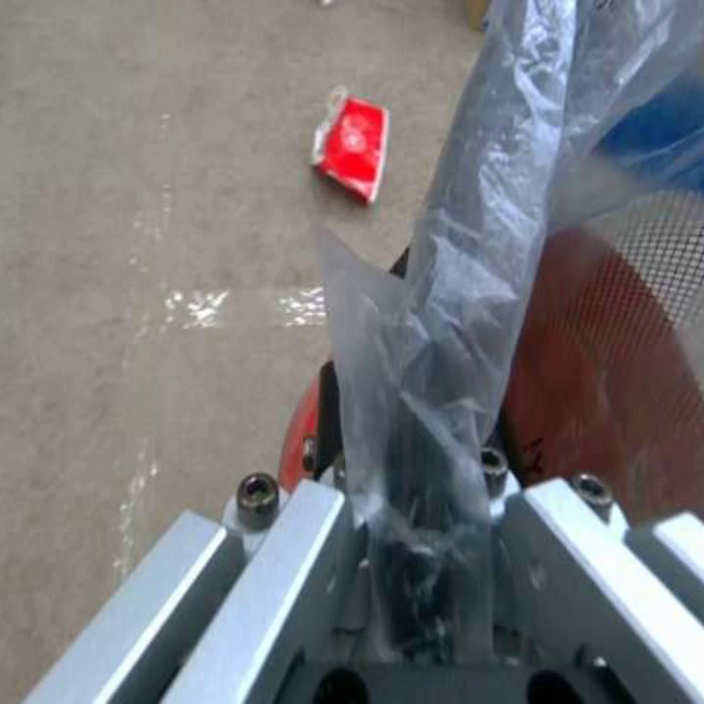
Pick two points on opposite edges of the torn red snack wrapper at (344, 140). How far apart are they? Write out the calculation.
Actual size ~ 10.3 cm
Edges: (316, 130), (384, 156)
Size in the image = sqrt((384 - 316)**2 + (156 - 130)**2) = 73 px
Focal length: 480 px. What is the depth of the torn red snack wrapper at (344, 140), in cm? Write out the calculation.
Distance = focal length * actual size / size in the image = 480 * 10.3 / 73 = 67.7 cm
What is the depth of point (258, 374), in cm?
55.3
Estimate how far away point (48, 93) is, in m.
0.682
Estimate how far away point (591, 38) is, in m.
0.113
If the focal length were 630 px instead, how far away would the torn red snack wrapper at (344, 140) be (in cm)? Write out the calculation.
Distance = focal length * actual size / size in the image = 630 * 10.3 / 73 = 88.9 cm
